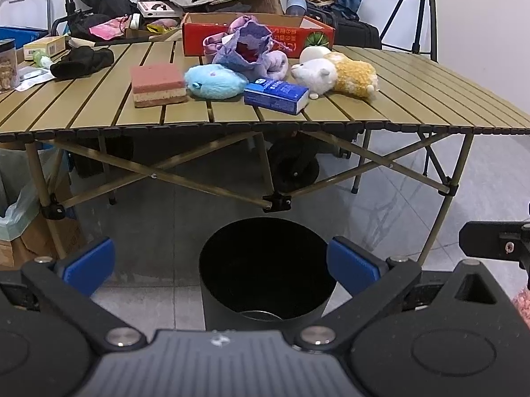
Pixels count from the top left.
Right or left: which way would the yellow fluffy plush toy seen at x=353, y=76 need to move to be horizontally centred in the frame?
left
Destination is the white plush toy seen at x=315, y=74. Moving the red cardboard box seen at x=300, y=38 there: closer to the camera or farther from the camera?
closer
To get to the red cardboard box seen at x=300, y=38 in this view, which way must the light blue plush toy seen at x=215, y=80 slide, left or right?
right
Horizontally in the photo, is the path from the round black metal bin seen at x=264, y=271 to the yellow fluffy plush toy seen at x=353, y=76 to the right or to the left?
right
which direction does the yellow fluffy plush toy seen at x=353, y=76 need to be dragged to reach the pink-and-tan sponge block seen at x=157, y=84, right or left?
left
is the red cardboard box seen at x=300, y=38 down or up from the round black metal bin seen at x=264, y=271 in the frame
up
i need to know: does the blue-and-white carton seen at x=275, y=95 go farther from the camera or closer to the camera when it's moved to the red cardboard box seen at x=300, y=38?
farther
